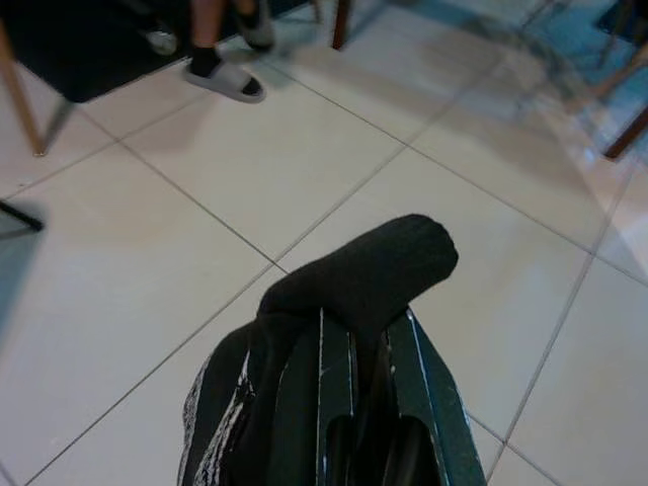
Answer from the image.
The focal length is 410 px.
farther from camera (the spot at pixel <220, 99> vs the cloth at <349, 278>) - The spot at pixel <220, 99>
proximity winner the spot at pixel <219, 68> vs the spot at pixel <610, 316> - The spot at pixel <610, 316>
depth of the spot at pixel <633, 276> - 1.011 meters
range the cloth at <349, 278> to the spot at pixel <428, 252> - 0.019 meters
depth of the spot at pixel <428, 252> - 0.091 meters
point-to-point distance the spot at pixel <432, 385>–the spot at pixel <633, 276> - 1.191 meters
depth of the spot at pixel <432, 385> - 0.072 meters
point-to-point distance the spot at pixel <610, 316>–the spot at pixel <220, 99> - 1.162 meters
